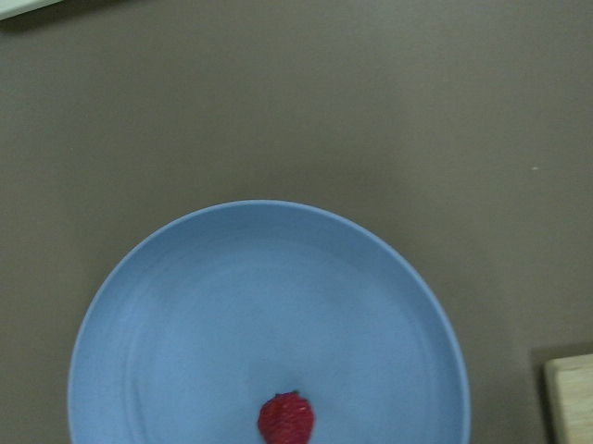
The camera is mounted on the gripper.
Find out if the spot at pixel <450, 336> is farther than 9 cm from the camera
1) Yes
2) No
1) Yes
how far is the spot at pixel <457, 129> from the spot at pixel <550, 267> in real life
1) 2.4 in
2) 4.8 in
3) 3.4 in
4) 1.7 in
3) 3.4 in
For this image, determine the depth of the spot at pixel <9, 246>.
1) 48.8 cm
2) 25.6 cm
2) 25.6 cm
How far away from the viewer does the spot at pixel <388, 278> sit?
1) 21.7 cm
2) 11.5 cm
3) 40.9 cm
1) 21.7 cm
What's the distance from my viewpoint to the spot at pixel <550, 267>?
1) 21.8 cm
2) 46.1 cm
1) 21.8 cm
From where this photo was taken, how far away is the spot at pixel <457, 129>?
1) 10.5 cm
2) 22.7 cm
2) 22.7 cm
